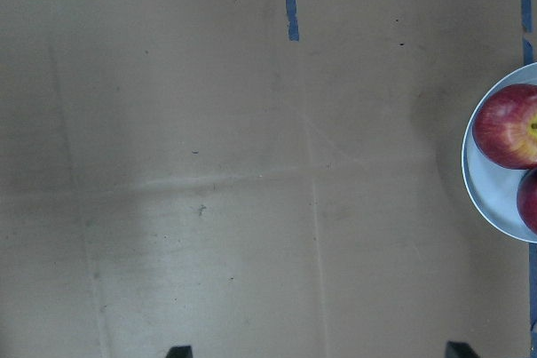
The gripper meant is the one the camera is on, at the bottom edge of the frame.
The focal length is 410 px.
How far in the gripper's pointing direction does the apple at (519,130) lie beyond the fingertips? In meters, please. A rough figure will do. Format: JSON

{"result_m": 0.21}

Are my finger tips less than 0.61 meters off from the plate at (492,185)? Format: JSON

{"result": true}

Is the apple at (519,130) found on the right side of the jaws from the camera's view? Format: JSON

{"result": true}

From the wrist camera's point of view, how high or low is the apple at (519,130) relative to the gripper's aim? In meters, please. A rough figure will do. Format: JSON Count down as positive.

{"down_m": -0.10}

